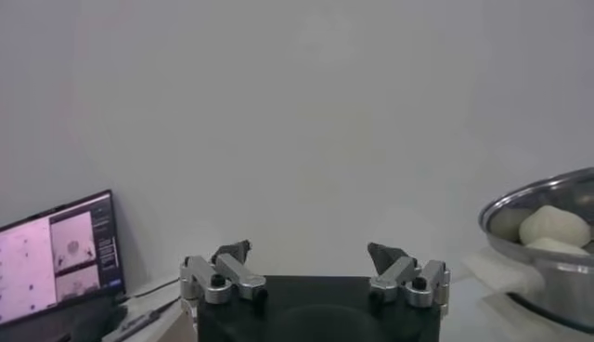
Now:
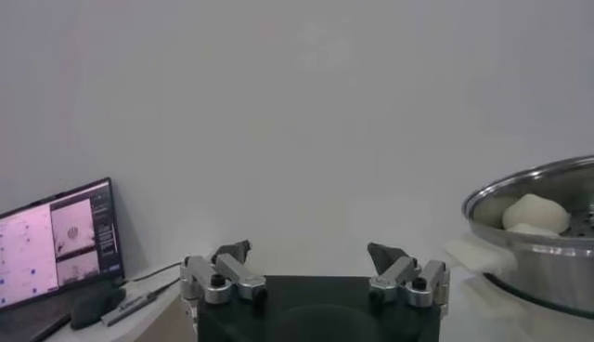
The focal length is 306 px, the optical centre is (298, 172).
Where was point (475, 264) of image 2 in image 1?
[498, 283]
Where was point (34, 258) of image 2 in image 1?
[33, 273]
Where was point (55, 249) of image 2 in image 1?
[54, 264]
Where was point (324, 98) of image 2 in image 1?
[329, 107]
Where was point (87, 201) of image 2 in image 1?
[87, 213]
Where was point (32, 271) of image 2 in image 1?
[30, 287]
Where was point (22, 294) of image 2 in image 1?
[20, 310]
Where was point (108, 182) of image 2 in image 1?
[108, 194]
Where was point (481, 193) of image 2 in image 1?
[497, 204]
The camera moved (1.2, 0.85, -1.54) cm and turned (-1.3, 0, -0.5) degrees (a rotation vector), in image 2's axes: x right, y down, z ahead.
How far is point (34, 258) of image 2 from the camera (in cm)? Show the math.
Same point in image 1: (33, 273)
Lens distortion: small
Without the rotation = (33, 273) rotated by (1.3, 0, 0.5) degrees = (34, 263)
Disparity in y = 263 - 258 = 5 px, too small to triangulate
Depth ≈ 73.6 cm
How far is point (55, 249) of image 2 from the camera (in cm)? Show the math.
Same point in image 1: (54, 264)
Lens distortion: small
Without the rotation = (54, 264) rotated by (1.3, 0, 0.5) degrees = (55, 254)
Disparity in y = 254 - 249 = 5 px, too small to triangulate
Depth ≈ 73.2 cm
